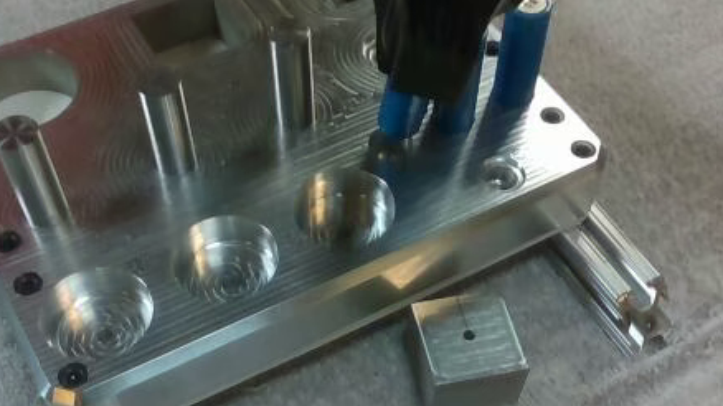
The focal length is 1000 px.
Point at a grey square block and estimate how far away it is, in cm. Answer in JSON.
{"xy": [463, 342], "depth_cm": 39.8}
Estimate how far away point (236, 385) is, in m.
0.418
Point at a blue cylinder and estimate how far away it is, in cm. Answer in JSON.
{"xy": [524, 37], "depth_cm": 39.7}
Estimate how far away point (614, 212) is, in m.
0.471
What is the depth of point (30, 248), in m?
0.383
